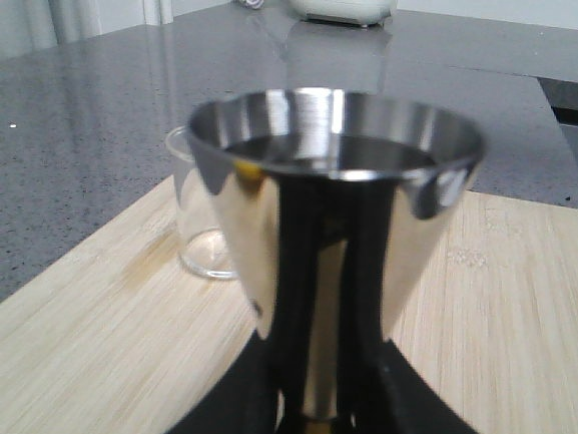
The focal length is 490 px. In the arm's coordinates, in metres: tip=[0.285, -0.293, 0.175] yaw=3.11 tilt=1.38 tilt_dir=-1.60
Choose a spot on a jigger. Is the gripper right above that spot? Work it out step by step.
Jigger: at (331, 191)
Going straight down, the gripper lands: below the picture
Offset right in the picture ≈ 0.000 m
Offset up in the picture ≈ -0.032 m (measured in the arm's xy plane; from this camera angle, the point appears above the landing spot)
Picture right, in the arm's axes = (cos(yaw), sin(yaw)) = (cos(3.11), sin(3.11)) = (-1.000, 0.032)
Picture up, in the arm's axes = (-sin(yaw), cos(yaw)) = (-0.032, -1.000)
Move = offset right · picture right + offset up · picture up = 0.000 · (-1.000, 0.032) + (-0.032) · (-0.032, -1.000) = (0.001, 0.032) m
Target = tip + move = (0.285, -0.293) + (0.001, 0.032) = (0.286, -0.261) m
Length of the move = √(0.001² + 0.032²) = 0.032 m
Lined up (within 0.02 m)? 0.032 ≥ 0.02, so no
